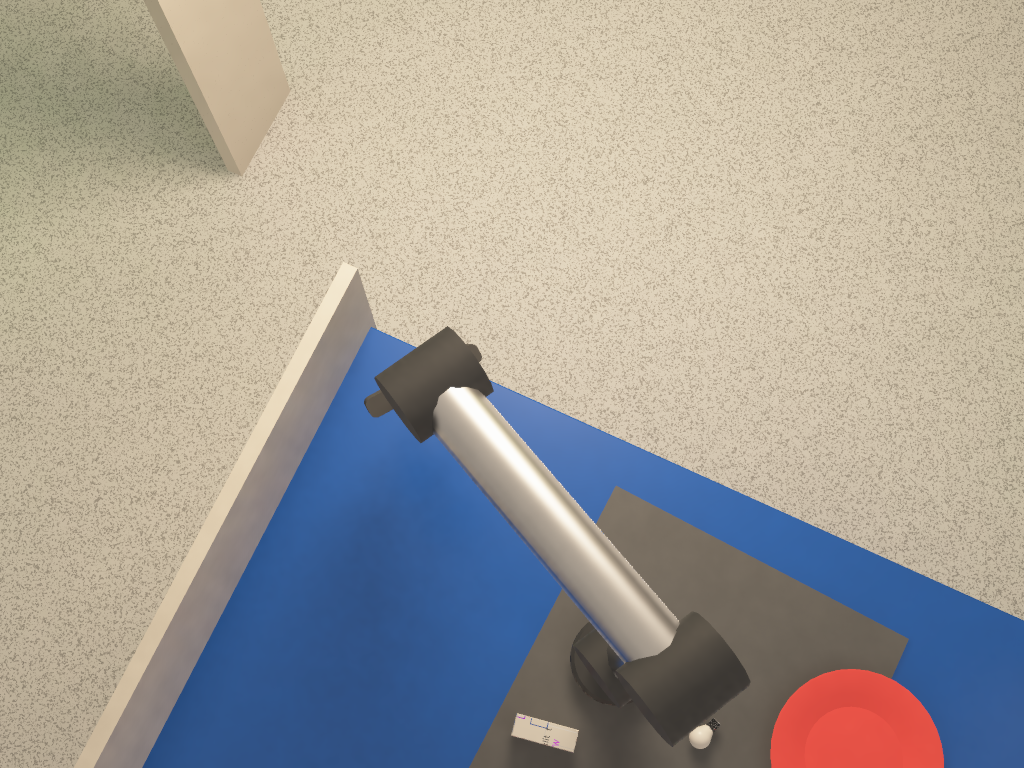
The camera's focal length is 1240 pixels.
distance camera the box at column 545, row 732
5.0 ft
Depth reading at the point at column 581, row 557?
4.0 ft
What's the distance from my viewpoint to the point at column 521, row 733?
5.0 ft
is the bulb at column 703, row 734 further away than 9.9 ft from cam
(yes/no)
No
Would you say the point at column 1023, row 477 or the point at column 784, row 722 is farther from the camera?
The point at column 1023, row 477
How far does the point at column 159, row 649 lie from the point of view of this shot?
4.7 ft
